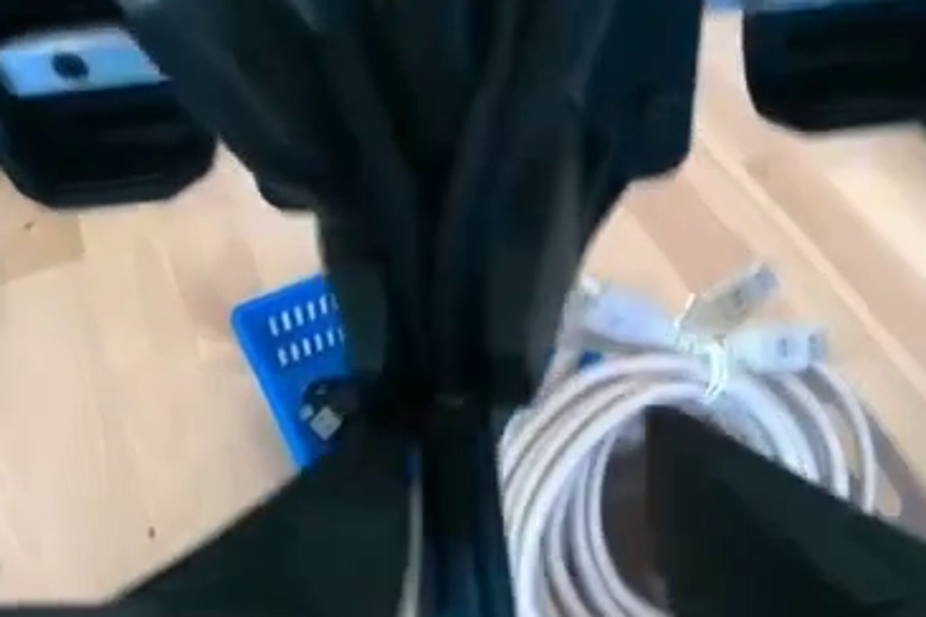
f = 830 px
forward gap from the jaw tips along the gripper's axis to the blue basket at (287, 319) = 295 millimeters
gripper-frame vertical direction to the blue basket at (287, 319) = down
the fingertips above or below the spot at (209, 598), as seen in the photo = above
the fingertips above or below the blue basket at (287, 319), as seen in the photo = below
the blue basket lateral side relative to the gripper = left
